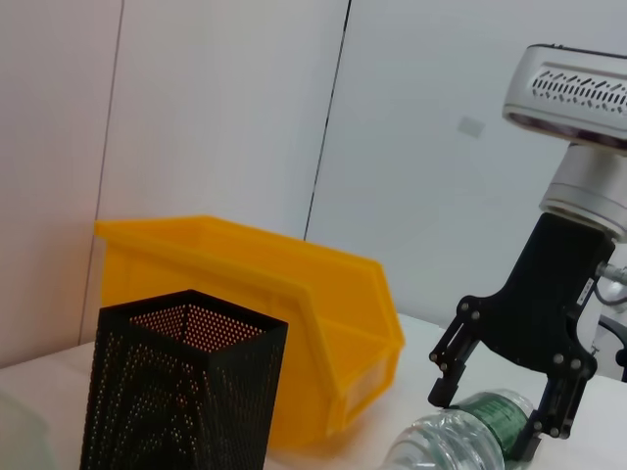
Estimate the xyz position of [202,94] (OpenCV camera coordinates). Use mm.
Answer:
(-103, -141, 590)

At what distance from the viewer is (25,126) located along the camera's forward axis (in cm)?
43.1

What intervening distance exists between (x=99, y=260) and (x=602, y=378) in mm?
563

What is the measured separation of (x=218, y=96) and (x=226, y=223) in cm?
15.1

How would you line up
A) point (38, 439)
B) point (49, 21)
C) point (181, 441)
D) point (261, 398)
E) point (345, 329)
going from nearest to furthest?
point (181, 441) → point (261, 398) → point (38, 439) → point (49, 21) → point (345, 329)

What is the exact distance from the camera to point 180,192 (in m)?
0.60

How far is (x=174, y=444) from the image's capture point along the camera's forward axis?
0.28 meters

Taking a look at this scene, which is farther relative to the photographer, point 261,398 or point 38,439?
point 38,439

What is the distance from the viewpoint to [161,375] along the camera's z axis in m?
0.28

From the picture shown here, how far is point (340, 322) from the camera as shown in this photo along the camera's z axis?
49.7 centimetres

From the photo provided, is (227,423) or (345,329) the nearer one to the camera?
(227,423)

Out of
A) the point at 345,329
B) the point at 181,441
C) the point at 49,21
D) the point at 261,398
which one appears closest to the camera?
the point at 181,441

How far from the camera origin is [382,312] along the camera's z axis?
48.1 centimetres

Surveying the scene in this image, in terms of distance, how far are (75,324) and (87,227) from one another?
0.285 feet

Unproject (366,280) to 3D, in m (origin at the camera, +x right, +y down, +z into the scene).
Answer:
(0.049, 0.035, 0.484)

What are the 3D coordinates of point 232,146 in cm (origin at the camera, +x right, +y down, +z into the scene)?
(-8.2, -10.0, 65.7)

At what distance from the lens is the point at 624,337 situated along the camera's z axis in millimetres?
1176

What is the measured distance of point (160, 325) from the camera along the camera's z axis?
1.102ft

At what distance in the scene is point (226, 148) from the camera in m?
0.65

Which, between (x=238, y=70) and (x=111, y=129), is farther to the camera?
(x=238, y=70)

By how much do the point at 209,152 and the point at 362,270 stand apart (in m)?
0.23

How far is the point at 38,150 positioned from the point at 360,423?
0.32m

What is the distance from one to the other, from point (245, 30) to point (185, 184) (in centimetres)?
17.5
